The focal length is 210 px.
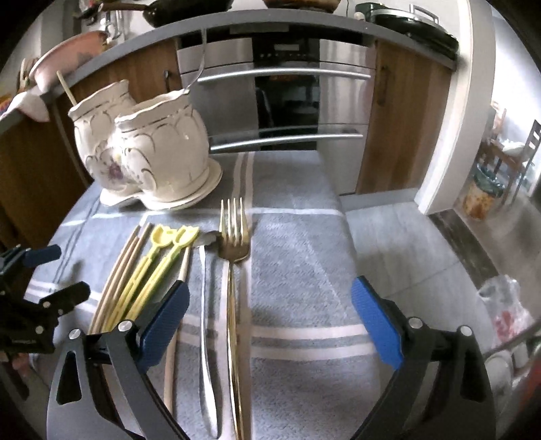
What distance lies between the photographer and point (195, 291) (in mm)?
148

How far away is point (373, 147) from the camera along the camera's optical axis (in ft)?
2.249

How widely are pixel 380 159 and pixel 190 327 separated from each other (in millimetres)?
847

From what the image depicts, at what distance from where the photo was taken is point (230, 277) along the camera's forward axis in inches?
6.10

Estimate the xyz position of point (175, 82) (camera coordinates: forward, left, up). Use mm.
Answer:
(425, 256, 381)

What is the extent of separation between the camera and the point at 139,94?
415 mm

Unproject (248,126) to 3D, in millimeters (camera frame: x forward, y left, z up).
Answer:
(570, 68, 288)

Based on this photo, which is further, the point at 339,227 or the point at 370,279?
the point at 370,279

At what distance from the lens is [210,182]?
20.7 cm

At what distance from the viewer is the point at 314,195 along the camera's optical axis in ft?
0.717

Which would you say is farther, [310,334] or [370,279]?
[370,279]

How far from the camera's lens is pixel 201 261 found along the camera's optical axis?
16.6 cm

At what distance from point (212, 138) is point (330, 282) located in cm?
56.6

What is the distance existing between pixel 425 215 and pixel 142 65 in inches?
52.23

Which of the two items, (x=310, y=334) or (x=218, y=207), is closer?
(x=310, y=334)

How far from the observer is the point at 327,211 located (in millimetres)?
200

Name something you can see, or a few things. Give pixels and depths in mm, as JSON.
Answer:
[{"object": "white holder", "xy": [159, 149], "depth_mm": 148}, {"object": "striped cloth", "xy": [298, 264], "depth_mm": 161}]

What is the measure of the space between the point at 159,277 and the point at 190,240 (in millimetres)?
44
